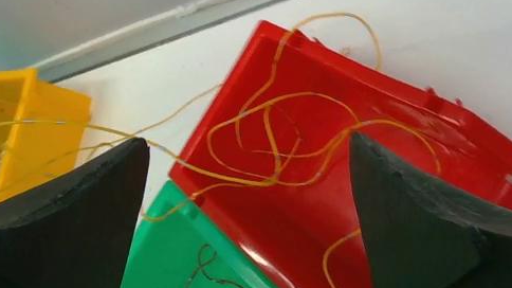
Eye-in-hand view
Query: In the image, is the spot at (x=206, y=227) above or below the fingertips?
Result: Below
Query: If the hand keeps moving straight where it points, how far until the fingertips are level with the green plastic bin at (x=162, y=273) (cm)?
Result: Roughly 0.8 cm
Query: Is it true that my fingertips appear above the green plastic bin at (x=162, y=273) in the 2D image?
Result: Yes
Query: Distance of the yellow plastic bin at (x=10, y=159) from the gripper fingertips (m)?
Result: Roughly 0.344 m
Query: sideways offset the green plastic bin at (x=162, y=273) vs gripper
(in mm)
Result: Left: 64 mm
